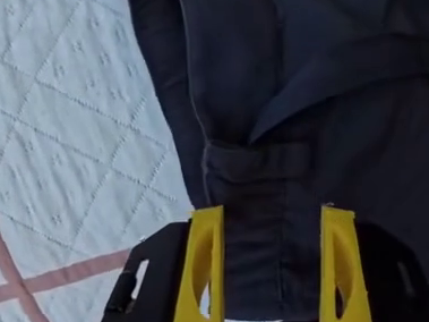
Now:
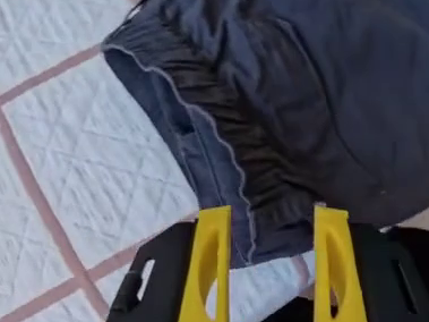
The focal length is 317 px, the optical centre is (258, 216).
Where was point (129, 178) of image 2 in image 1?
[94, 169]
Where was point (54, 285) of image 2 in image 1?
out of view
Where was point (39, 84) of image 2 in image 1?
out of view
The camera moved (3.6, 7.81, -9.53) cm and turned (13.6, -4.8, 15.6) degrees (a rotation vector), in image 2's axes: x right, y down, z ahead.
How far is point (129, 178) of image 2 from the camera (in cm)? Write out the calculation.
Match in image 1: (94, 169)
Lens distortion: too large to triangulate
Depth by eye: about 28.7 cm
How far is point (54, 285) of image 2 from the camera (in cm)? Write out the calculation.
Match in image 1: out of view, so can't triangulate
Depth by eye: about 26.6 cm
